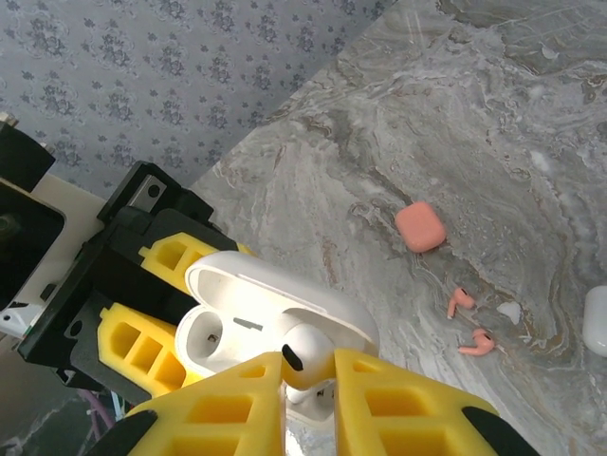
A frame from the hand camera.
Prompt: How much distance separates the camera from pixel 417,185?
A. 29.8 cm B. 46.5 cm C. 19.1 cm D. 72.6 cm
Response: B.

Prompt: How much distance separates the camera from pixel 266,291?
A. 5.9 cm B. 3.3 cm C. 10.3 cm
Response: C.

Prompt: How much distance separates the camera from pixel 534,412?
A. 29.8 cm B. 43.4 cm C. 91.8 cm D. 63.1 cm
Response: A.

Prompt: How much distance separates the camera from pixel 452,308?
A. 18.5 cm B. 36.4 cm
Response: B.

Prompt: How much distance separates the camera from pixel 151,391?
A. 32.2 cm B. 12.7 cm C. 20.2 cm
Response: B.

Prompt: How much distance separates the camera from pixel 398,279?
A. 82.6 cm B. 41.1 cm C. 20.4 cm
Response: B.

